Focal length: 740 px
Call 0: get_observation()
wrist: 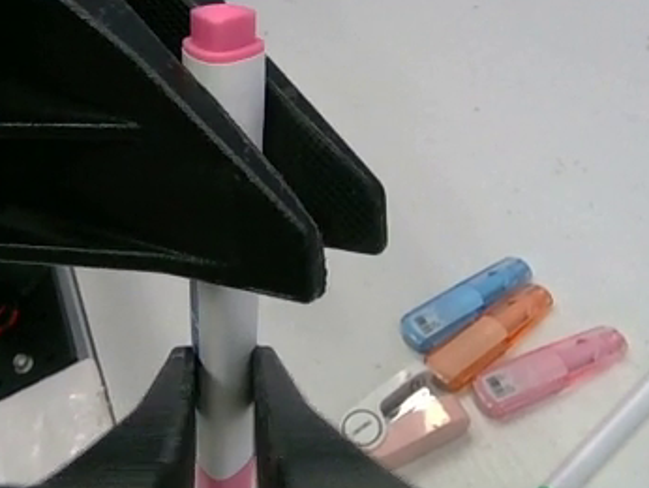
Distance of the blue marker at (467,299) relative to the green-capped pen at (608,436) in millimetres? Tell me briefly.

Somewhere around 105mm.

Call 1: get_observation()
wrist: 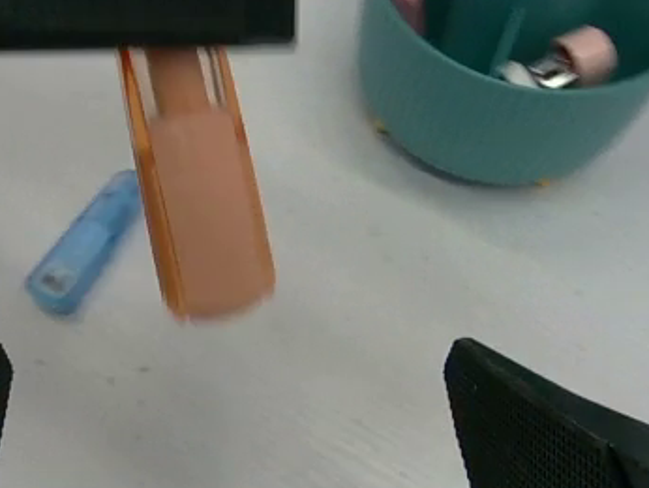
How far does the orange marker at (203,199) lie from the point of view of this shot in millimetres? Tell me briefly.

That's 158mm.

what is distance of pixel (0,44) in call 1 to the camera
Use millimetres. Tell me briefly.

I'd estimate 127mm.

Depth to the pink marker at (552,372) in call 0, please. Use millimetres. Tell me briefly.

412mm from the camera.

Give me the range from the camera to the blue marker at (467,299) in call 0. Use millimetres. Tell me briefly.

Close to 448mm.

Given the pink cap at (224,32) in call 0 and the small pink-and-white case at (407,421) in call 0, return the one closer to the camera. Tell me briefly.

The pink cap is closer.

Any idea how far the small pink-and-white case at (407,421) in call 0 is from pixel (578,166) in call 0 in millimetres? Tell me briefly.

They're about 222mm apart.

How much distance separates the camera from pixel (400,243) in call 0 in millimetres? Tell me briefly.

It's roughly 500mm from the lens.

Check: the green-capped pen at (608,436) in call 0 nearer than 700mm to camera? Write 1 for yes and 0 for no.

1

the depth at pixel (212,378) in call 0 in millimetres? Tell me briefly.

I'd estimate 139mm.

